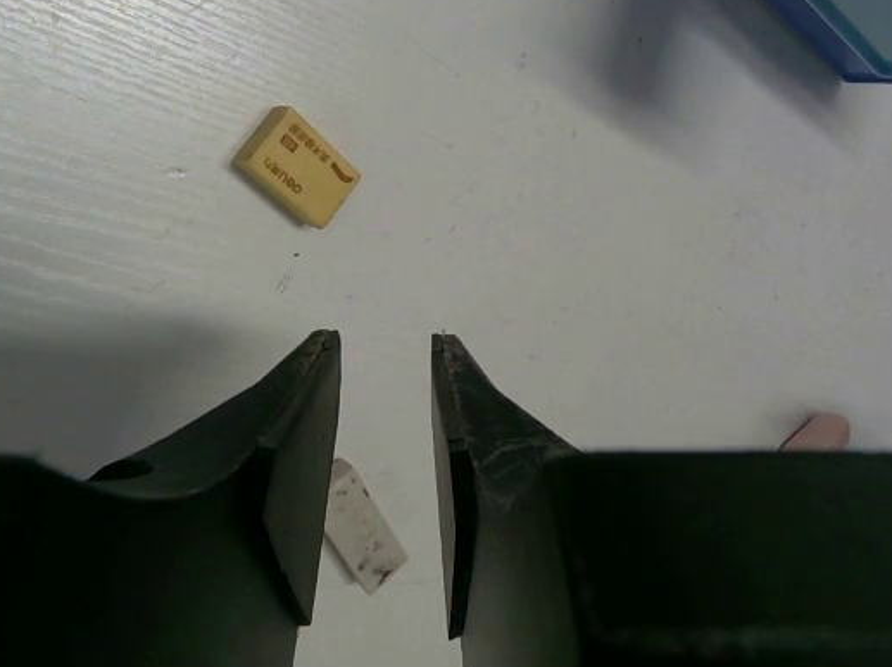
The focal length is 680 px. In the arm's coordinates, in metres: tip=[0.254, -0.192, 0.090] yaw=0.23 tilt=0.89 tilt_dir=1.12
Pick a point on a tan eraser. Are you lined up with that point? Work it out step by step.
Tan eraser: at (288, 157)
Spot straight below the gripper: (237, 279)
Gap right in the image ≈ 0.013 m
Gap up in the image ≈ 0.038 m
Image right, in the arm's axes = (cos(yaw), sin(yaw)) = (cos(0.23), sin(0.23)) = (0.974, 0.228)
Image up, in the arm's axes = (-sin(yaw), cos(yaw)) = (-0.228, 0.974)
Move = gap right × image right + gap up × image up = 0.013 × (0.974, 0.228) + 0.038 × (-0.228, 0.974) = (0.004, 0.040) m
New position = tip + move = (0.254, -0.192) + (0.004, 0.040) = (0.258, -0.152) m
Distance to move = √(0.004² + 0.040²) = 0.040 m
Lined up (within 0.02 m)? 0.040 ≥ 0.02, so no
